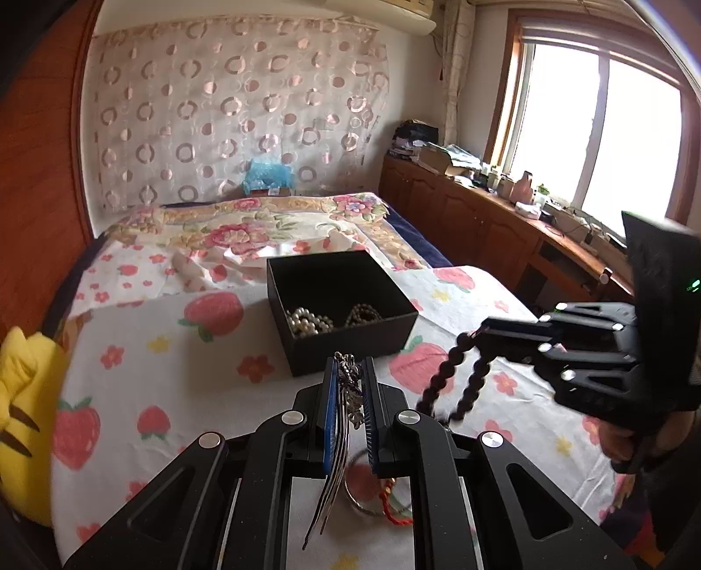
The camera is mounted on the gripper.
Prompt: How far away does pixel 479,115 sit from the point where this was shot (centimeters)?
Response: approx. 153.7 centimeters

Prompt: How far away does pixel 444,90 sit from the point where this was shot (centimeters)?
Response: approx. 157.0 centimeters

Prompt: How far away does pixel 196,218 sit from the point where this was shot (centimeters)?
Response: approx. 106.8 centimeters

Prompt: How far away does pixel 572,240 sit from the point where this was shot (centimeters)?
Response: approx. 108.8 centimeters

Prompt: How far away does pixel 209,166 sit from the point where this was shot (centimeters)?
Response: approx. 157.9 centimeters

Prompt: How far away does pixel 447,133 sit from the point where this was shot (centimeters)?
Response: approx. 174.1 centimeters

